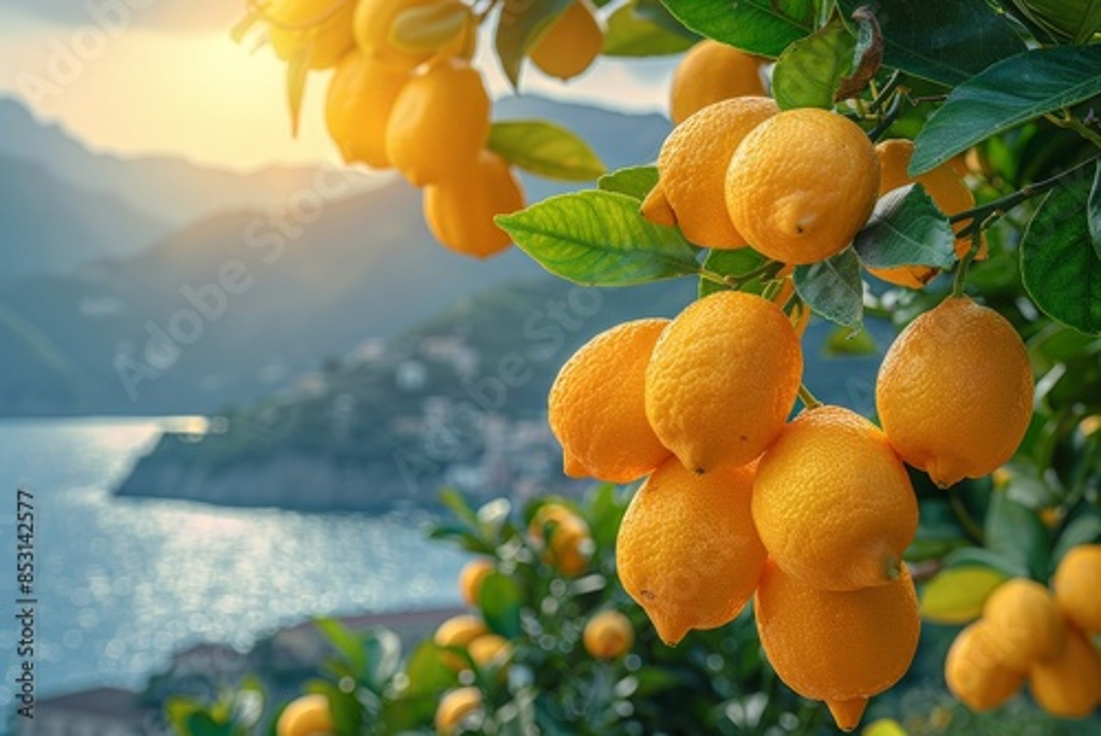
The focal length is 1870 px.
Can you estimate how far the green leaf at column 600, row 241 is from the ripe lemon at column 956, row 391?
177mm

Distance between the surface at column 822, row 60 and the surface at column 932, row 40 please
64mm

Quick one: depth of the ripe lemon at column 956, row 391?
763mm

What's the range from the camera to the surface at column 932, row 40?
817mm

